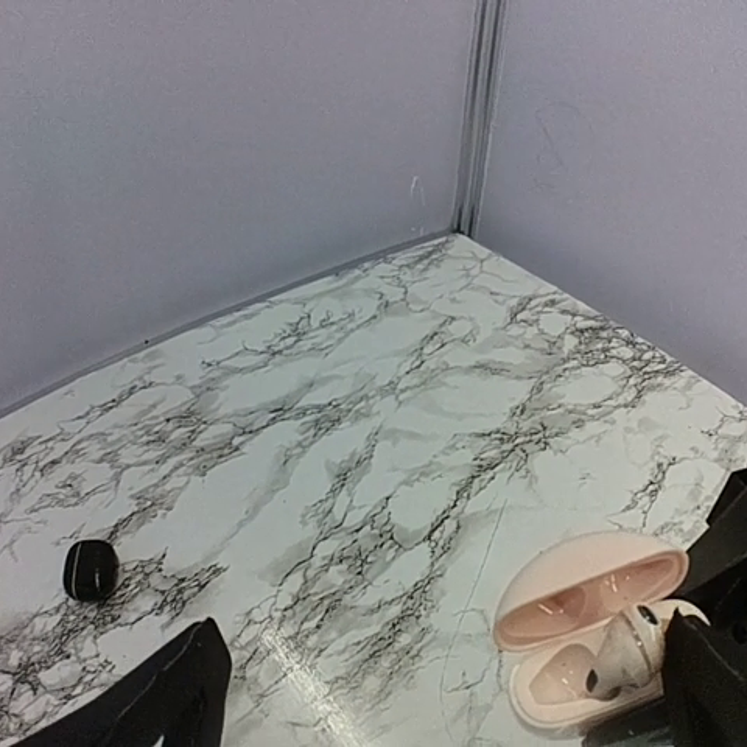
> Estimate depth: the case @ (562, 685). (in mm)
101 mm
> How does the arm need to move the fingertips, in the gripper frame, to reach the earbud @ (626, 651)? (in mm)
Right by 38 mm, down by 4 mm, forward by 2 mm
> Need the vertical delta between the gripper's pointing axis and the case @ (562, 685) in end-effector coordinates. (in mm)
Down by 16 mm
